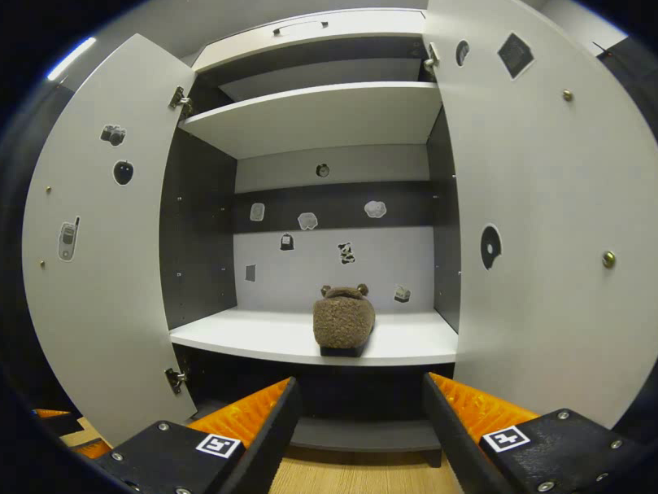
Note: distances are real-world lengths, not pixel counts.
> distance the spot at (239, 76) and the spot at (457, 129)
around 47.2 cm
> Of the two, the spot at (313, 225) and the spot at (457, 129), which one is farther back?
the spot at (313, 225)
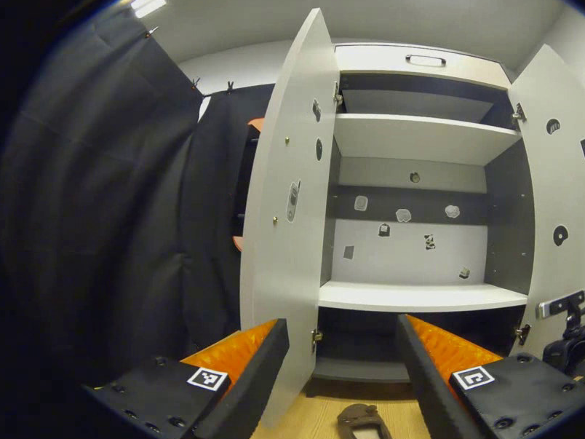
> distance the spot at (348, 231) and the spot at (333, 73)
around 53.5 cm
> Of the two, the spot at (333, 73) and the spot at (266, 220), which one is farther back?
the spot at (333, 73)
